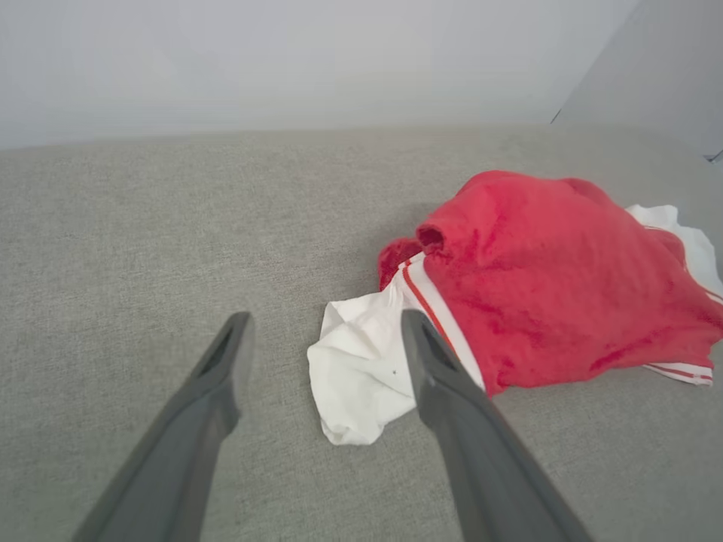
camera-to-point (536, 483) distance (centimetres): 6
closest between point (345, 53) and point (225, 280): point (225, 280)
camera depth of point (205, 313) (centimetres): 24
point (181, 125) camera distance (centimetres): 46
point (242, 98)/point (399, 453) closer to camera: point (399, 453)
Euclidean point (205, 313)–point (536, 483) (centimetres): 23
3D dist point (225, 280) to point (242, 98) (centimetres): 31
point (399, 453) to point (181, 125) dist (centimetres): 46
